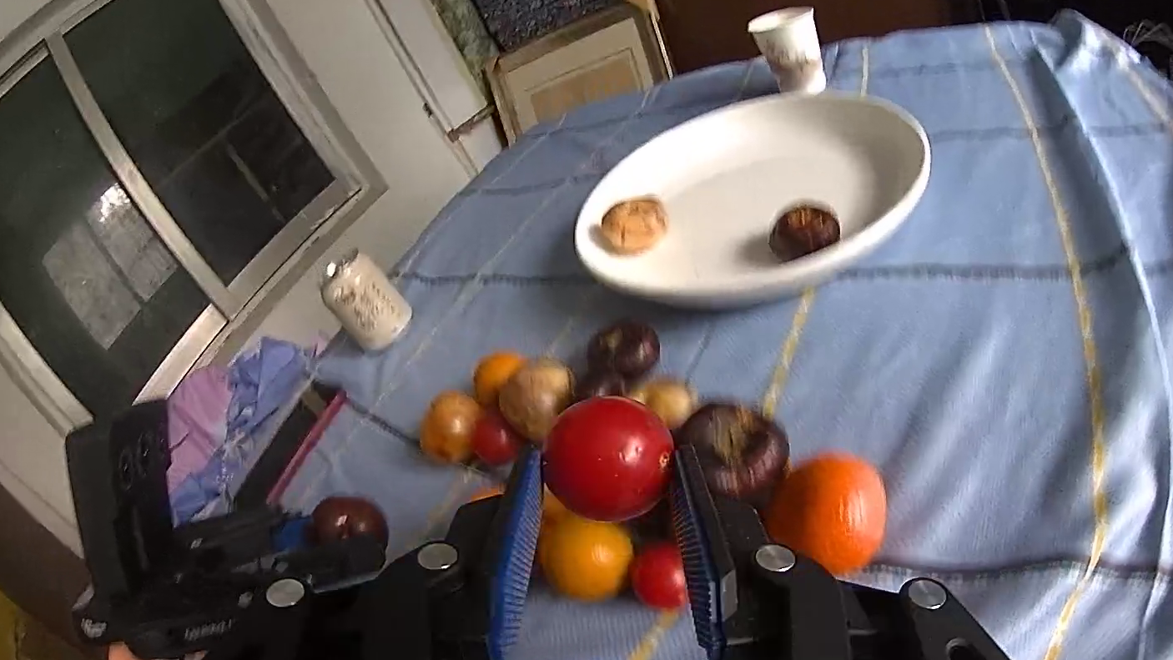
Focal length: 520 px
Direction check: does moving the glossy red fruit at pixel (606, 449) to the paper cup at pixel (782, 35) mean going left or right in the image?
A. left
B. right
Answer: B.
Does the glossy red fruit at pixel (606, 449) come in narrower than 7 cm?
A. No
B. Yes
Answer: B.
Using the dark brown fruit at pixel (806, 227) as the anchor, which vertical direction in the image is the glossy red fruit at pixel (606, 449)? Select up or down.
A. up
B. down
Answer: B.
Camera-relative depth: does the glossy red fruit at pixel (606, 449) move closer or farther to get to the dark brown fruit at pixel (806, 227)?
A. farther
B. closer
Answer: A.
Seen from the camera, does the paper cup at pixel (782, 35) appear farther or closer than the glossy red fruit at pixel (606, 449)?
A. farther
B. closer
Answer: A.
